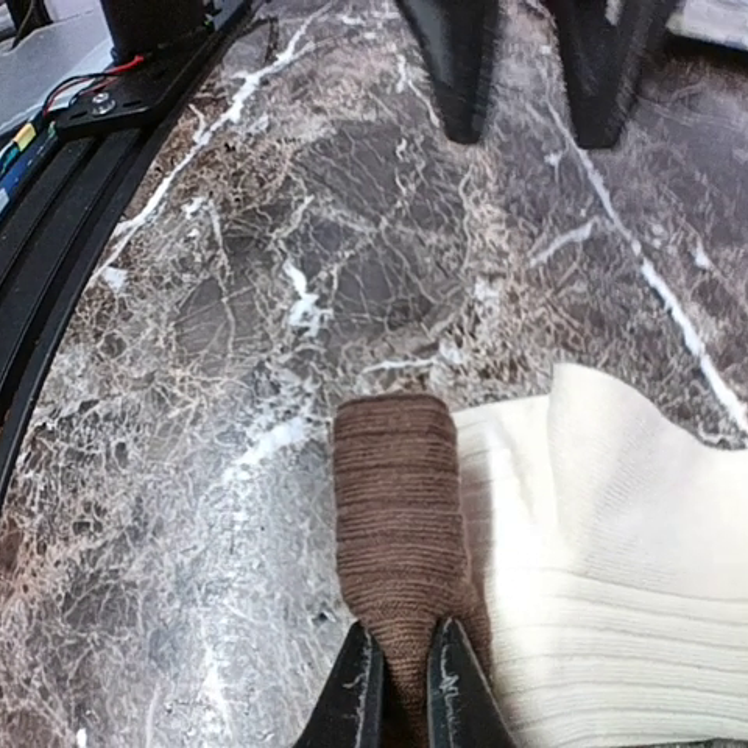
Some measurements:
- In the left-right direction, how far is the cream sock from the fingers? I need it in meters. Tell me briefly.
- Roughly 0.063 metres to the right.
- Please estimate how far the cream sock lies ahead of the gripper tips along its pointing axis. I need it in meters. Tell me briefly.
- 0.009 metres from the fingertips.
